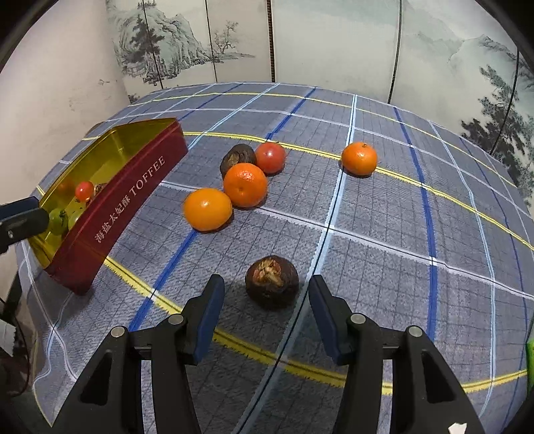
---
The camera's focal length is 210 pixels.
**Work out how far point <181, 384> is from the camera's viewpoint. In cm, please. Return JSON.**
{"result_cm": 4.2}

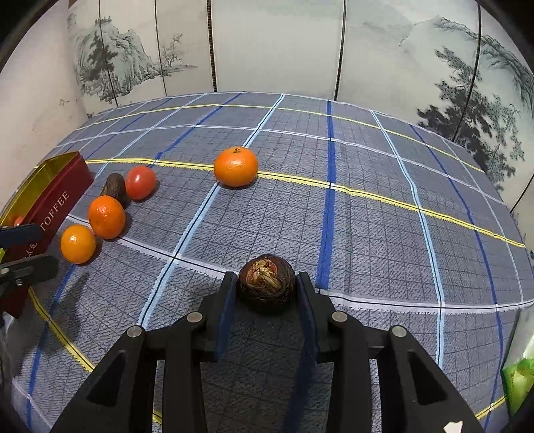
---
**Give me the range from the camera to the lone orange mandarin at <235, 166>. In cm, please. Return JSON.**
{"result_cm": 16.7}

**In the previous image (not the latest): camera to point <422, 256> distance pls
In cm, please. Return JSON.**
{"result_cm": 14.0}

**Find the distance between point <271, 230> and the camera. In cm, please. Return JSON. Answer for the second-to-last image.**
{"result_cm": 16.6}

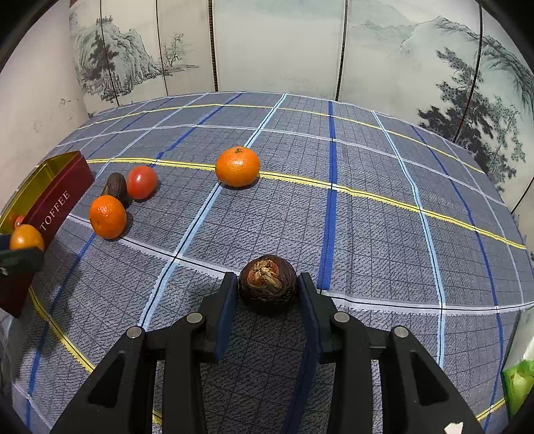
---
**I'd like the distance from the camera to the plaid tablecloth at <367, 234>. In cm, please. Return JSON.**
{"result_cm": 15.2}

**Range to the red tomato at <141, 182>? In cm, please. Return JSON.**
{"result_cm": 16.4}

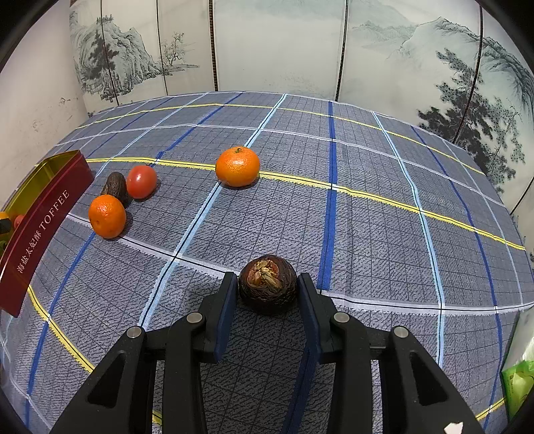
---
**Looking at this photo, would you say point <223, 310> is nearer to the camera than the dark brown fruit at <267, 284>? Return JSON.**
{"result": true}

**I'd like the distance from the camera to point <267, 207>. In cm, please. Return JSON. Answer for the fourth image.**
{"result_cm": 17.0}

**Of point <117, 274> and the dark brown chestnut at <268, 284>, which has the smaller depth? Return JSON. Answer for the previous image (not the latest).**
{"result": "dark brown chestnut at <268, 284>"}

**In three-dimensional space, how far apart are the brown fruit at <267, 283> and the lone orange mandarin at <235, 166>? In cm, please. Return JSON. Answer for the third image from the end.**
{"result_cm": 10.5}

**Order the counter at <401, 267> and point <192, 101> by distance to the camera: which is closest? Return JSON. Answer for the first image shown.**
{"result": "counter at <401, 267>"}

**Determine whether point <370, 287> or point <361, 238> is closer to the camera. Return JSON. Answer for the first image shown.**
{"result": "point <370, 287>"}

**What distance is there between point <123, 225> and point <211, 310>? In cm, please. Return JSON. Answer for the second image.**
{"result_cm": 12.5}

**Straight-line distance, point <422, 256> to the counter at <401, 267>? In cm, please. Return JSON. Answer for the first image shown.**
{"result_cm": 2.9}

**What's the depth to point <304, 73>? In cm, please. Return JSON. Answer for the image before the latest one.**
{"result_cm": 59.8}

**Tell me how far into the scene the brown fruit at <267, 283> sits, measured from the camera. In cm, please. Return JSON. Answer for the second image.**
{"result_cm": 10.4}

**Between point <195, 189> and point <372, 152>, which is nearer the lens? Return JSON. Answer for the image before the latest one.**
{"result": "point <195, 189>"}

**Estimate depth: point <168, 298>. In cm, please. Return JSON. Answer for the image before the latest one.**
{"result_cm": 11.9}

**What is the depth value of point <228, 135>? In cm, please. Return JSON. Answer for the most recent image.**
{"result_cm": 25.7}

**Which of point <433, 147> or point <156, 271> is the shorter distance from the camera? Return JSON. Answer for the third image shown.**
{"result": "point <156, 271>"}

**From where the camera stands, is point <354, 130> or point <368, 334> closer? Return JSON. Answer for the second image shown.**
{"result": "point <368, 334>"}

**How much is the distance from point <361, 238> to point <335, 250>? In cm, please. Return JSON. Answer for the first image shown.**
{"result_cm": 2.7}

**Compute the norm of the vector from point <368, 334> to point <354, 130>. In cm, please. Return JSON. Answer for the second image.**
{"result_cm": 31.2}

